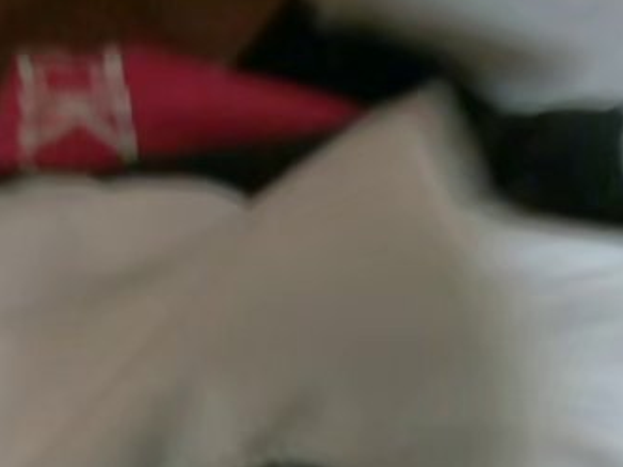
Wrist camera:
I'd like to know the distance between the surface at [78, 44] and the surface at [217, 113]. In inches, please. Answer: 5.0 inches
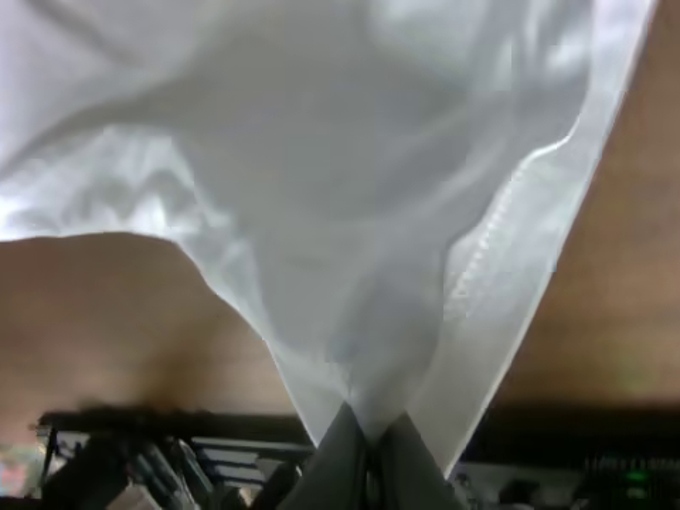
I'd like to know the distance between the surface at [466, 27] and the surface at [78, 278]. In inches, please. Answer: 15.5 inches
